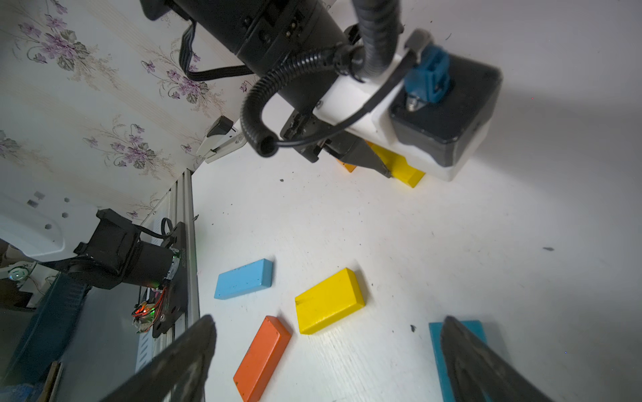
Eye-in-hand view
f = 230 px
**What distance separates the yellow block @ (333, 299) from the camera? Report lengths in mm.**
191

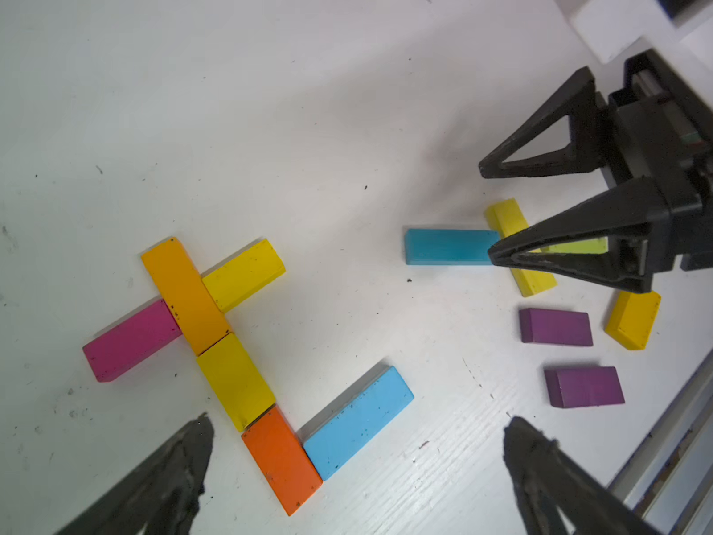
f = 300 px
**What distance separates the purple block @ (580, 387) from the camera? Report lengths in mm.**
255

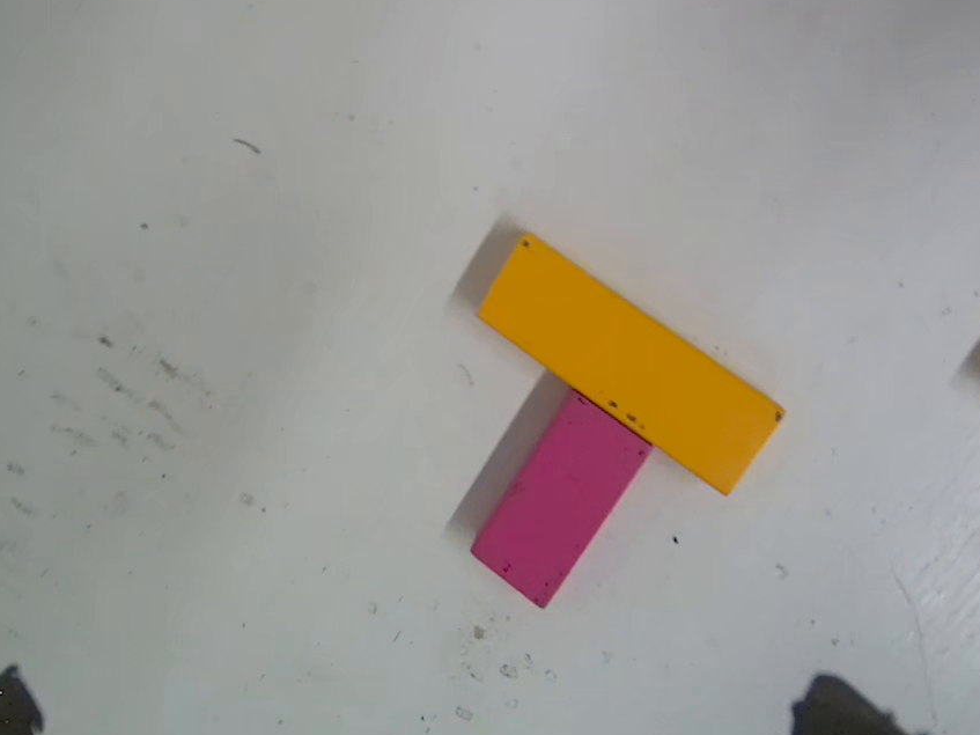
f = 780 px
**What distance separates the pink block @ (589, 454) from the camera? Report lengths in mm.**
238

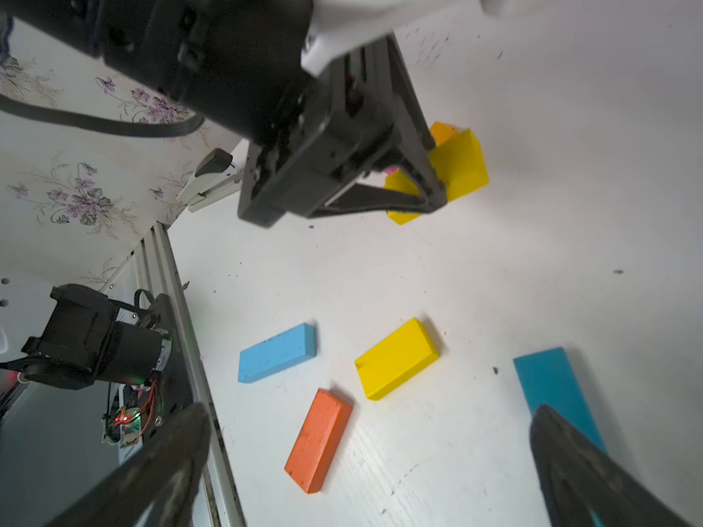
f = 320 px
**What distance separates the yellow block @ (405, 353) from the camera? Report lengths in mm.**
237

